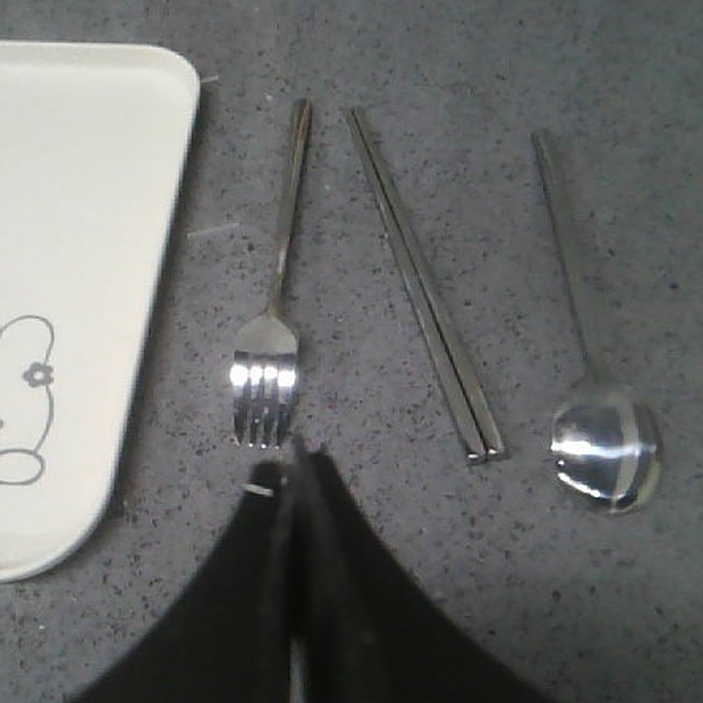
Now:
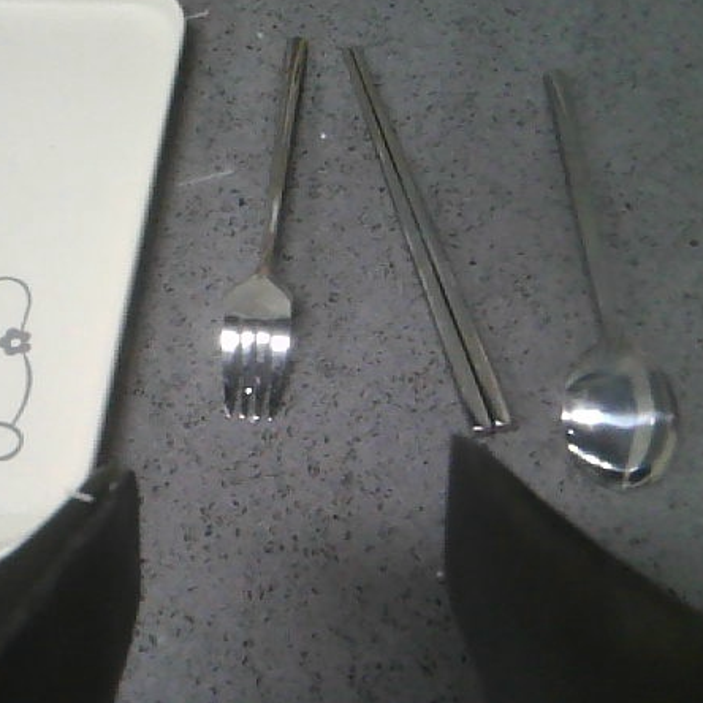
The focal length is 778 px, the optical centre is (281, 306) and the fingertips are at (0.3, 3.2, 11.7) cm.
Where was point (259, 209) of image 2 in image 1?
[267, 254]
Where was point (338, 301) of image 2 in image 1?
[341, 338]
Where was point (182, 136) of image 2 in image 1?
[196, 188]
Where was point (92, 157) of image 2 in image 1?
[112, 207]
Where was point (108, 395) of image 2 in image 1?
[126, 424]
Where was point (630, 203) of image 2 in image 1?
[614, 250]
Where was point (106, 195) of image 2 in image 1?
[125, 241]
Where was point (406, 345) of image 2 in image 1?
[405, 379]
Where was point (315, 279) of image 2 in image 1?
[320, 318]
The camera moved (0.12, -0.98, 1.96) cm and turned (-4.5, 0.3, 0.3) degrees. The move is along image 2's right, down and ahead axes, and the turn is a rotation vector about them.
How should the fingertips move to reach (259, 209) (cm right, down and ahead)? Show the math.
Same point in image 1: (267, 254)
Lens distortion: small
Without the rotation = (267, 254) rotated by (4.5, -0.3, -0.3) degrees = (262, 192)
Parallax in y = 192 − 209 = -17 px
Pixels from centre = 192 − 306 = -114 px
Depth = (focal length × move down − pixels from centre × move ahead) ÷ parallax = (778 × (-0.98) − (-114) × 1.96) ÷ (-17) = (-762.44 − (-223.44)) ÷ (-17) = -539 ÷ (-17) = 31.7 cm
Right of the camera = (x − centre x) × depth ÷ focal length = (259 − 281) × 31.7 ÷ 778 = -0.9 cm
Down from the camera = (y − centre y) × depth ÷ focal length = (209 − 306) × 31.7 ÷ 778 = -4.0 cm
Offset = (right, down, depth) − fingertips = (-0.9, -4.0, 31.7) − (0.3, 3.2, 11.7) = (-1.2, -7.2, 20.0) cm
Between the fingers? no
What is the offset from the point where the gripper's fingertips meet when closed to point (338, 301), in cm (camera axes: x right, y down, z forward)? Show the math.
Same point in image 1: (341, 338)
Lens distortion: small
Without the rotation = (341, 338) rotated by (4.5, -0.3, -0.3) degrees = (337, 277)
Parallax in y = 277 − 301 = -24 px
Pixels from centre = 277 − 306 = -29 px
Depth = (focal length × move down − pixels from centre × move ahead) ÷ parallax = (778 × (-0.98) − (-29) × 1.96) ÷ (-24) = (-762.44 − (-56.84)) ÷ (-24) = -705.6 ÷ (-24) = 29.4 cm
Right of the camera = (x − centre x) × depth ÷ focal length = (338 − 281) × 29.4 ÷ 778 = 2.2 cm
Down from the camera = (y − centre y) × depth ÷ focal length = (301 − 306) × 29.4 ÷ 778 = -0.2 cm
Offset = (right, down, depth) − fingertips = (2.2, -0.2, 29.4) − (0.3, 3.2, 11.7) = (1.9, -3.4, 17.7) cm
Between the fingers? no
